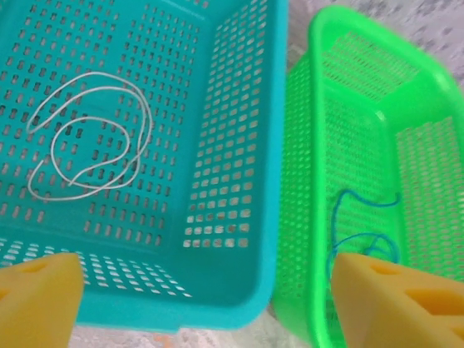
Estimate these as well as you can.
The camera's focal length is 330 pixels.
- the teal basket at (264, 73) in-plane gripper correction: 5.0 cm right and 1.0 cm up.
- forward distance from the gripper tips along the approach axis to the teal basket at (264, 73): 21.0 cm.
